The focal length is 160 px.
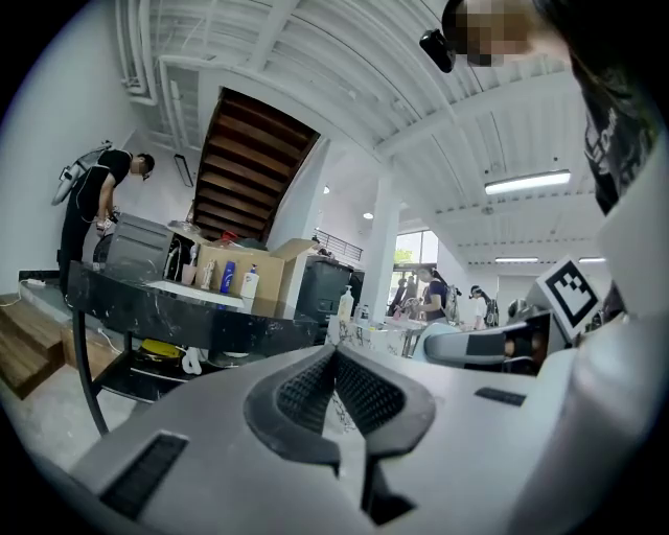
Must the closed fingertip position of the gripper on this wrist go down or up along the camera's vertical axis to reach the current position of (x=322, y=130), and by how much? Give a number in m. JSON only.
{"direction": "up", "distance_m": 1.629}

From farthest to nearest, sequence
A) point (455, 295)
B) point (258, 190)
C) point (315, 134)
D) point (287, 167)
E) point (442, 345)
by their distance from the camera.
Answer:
1. point (258, 190)
2. point (287, 167)
3. point (315, 134)
4. point (455, 295)
5. point (442, 345)

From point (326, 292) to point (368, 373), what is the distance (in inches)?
62.03

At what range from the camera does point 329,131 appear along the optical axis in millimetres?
1465

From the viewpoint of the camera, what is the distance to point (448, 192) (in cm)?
224.1

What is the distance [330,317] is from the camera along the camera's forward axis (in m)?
1.287

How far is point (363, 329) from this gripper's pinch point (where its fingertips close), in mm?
960

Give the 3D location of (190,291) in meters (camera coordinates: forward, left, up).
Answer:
(0.654, 0.753, -0.124)

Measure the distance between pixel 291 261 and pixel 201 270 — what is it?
78.3cm

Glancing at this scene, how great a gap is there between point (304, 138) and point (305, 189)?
0.701 metres

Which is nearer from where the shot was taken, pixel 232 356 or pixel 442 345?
pixel 442 345

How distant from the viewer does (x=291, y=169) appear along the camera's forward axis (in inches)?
80.11

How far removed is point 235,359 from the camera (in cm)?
101.0

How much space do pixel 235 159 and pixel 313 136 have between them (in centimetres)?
111.9

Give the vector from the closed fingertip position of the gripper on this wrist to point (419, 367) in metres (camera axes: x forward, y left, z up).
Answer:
(-0.044, -0.034, 0.003)

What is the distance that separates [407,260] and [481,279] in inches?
110.12

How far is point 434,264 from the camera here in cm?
509.2

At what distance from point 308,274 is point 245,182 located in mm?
1818

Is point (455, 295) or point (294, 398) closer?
point (294, 398)

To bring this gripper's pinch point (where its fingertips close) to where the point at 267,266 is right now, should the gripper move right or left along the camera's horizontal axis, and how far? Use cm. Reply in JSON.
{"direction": "left", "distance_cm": 44.8}

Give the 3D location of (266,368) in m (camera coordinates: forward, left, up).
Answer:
(0.067, 0.034, -0.051)

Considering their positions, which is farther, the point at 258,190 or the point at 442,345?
the point at 258,190

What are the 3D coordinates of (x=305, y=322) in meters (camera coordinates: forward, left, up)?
(0.629, 0.120, -0.229)

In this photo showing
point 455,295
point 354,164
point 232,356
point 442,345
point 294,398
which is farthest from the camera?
point 354,164

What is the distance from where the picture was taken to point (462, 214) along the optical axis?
2465mm

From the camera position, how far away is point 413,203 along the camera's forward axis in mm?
2366

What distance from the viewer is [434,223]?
112.71 inches
